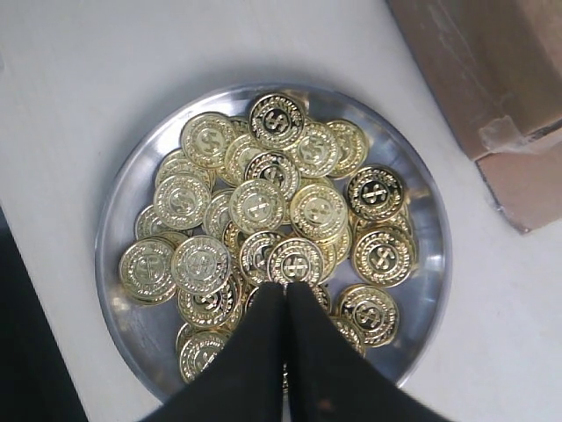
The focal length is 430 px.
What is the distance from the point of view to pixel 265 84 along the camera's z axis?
0.859 feet

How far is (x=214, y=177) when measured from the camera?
0.861 ft

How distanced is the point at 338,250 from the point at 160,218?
10.8 centimetres

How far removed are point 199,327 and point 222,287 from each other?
0.026 m

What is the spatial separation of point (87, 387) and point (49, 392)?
0.079ft

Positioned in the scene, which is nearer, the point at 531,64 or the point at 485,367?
the point at 531,64

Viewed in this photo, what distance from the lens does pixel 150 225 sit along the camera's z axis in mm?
260

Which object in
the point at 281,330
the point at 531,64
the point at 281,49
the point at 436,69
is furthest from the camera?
the point at 281,49

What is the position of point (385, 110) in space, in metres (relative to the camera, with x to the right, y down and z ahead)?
(0.065, -0.052, 0.267)

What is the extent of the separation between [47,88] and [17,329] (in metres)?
0.149

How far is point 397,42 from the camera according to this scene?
0.270 metres

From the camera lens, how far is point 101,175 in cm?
26.8

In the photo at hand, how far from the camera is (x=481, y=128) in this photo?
226mm

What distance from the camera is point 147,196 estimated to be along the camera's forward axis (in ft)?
0.859

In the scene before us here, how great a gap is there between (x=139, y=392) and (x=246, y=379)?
0.705 feet

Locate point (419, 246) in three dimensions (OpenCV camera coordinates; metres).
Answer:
(0.081, 0.030, 0.252)

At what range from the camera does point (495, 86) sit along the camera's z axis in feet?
0.650

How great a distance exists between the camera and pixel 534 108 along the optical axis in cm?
17.9

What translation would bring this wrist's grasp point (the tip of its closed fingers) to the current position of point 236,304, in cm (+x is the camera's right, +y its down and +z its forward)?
(-2.6, 3.0, 13.1)

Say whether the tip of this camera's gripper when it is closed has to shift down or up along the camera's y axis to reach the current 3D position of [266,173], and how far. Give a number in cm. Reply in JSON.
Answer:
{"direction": "up", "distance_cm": 4.6}

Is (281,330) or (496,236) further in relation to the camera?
(496,236)

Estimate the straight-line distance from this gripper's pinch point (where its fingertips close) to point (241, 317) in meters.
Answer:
0.138

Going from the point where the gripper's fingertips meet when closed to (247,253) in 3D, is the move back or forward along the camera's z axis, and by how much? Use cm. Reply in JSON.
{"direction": "forward", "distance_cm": 13.2}

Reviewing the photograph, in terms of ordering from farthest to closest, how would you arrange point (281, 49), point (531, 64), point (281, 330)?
1. point (281, 49)
2. point (531, 64)
3. point (281, 330)

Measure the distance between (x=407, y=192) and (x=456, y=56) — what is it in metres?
0.078

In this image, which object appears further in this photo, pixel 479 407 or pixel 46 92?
pixel 46 92

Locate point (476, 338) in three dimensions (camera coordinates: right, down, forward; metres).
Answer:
(0.114, 0.083, 0.253)
